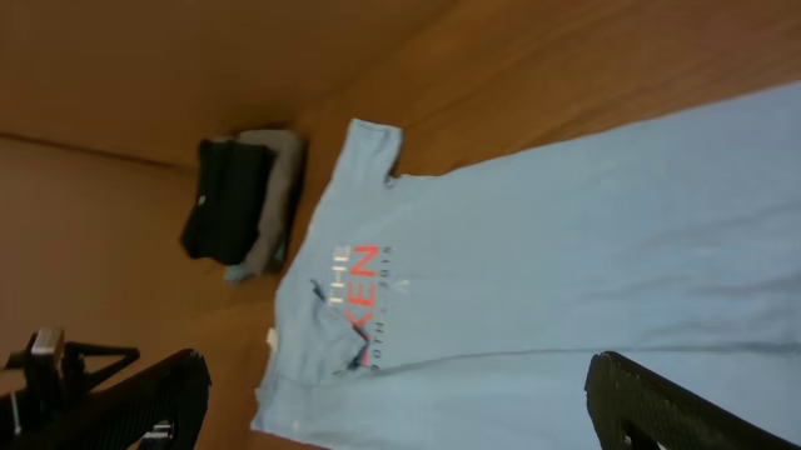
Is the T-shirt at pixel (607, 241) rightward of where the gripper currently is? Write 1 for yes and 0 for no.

1

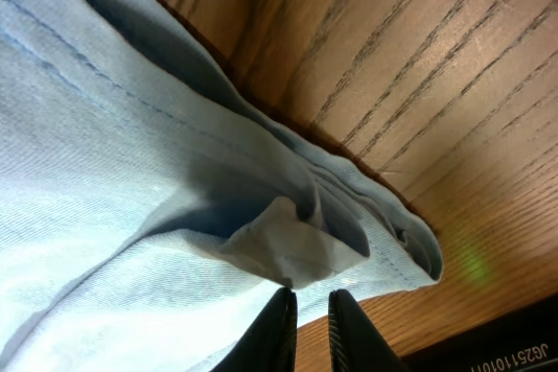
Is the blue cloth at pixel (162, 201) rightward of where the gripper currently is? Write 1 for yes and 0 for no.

0

